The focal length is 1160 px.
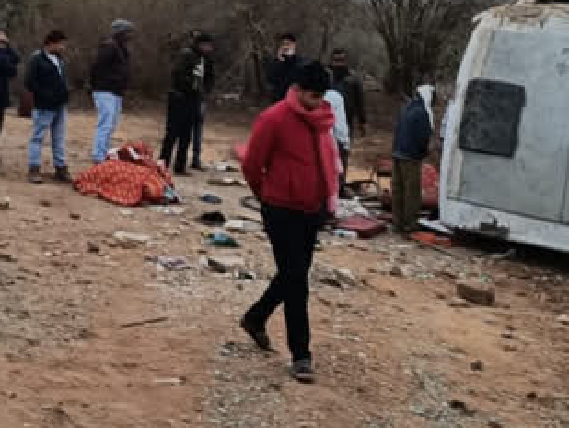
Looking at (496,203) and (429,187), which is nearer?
(496,203)

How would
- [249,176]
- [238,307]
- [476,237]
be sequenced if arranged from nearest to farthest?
[249,176] < [238,307] < [476,237]

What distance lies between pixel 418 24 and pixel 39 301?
39.5 ft

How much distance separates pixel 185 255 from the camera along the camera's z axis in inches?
346

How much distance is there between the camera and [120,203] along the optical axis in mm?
10532

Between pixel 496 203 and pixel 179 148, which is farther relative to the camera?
pixel 179 148

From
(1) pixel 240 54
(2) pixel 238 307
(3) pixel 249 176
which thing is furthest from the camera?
(1) pixel 240 54

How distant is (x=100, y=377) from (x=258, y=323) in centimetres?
93

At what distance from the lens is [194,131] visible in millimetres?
12878

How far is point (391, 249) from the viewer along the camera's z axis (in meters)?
10.4

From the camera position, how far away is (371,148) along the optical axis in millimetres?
16472

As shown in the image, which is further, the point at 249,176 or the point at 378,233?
the point at 378,233

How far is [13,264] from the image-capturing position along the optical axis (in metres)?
7.95

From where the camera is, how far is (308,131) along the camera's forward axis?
5970 mm

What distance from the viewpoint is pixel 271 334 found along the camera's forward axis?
6.88 metres

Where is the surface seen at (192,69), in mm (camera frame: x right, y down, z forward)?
(-942, -1489, 12008)

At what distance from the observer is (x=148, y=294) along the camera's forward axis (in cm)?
754

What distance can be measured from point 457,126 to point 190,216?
100 inches

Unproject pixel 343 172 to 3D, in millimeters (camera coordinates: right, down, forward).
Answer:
(612, -430, 12045)

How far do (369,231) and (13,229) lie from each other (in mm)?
3321

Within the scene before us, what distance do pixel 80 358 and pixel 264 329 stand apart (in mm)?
999

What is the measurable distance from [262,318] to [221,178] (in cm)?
640

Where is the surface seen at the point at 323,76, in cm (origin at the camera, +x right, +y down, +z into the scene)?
(20, -70, 587)
